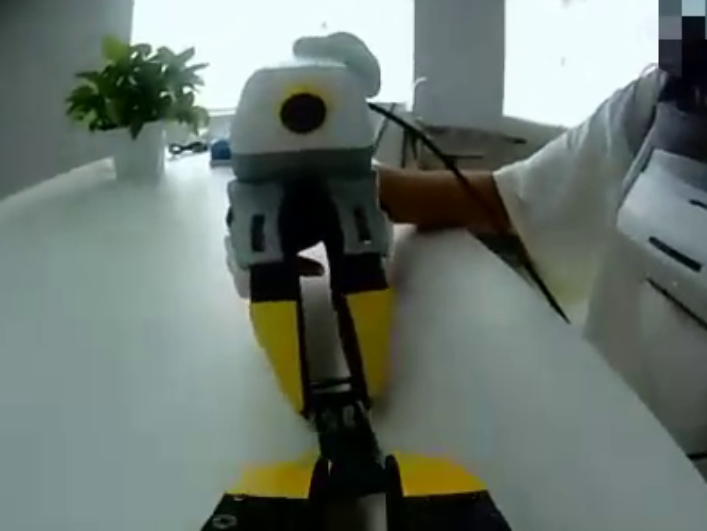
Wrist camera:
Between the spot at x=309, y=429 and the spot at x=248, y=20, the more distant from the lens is the spot at x=248, y=20.
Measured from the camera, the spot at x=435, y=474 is 0.09 meters away.
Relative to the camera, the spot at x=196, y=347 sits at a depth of 0.20 meters.
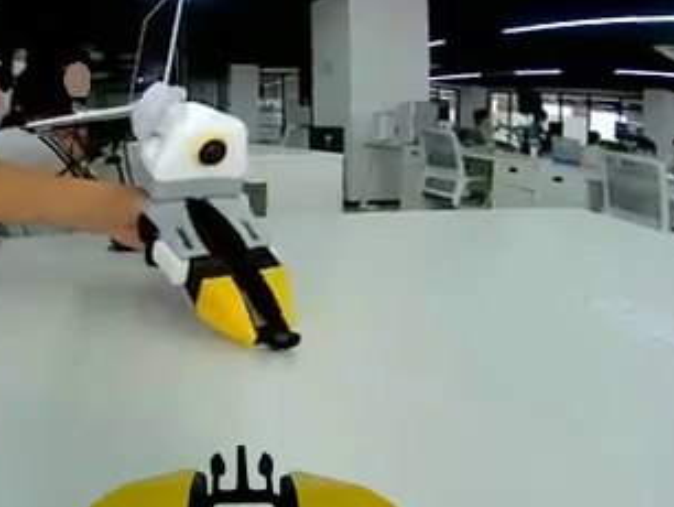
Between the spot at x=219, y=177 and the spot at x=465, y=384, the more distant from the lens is the spot at x=219, y=177.
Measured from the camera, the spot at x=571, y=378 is 0.26 meters away.
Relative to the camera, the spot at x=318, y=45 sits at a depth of 5.17 meters.
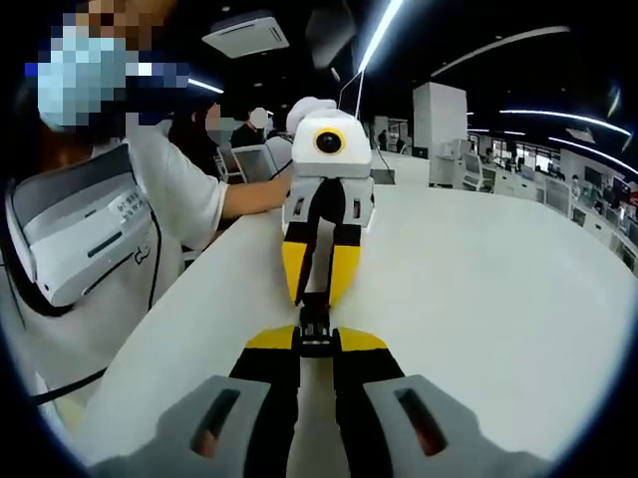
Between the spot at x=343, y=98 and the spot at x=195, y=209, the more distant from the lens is the spot at x=343, y=98.
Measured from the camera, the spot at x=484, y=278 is 0.18 meters away.
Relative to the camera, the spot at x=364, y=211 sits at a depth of 0.19 meters.
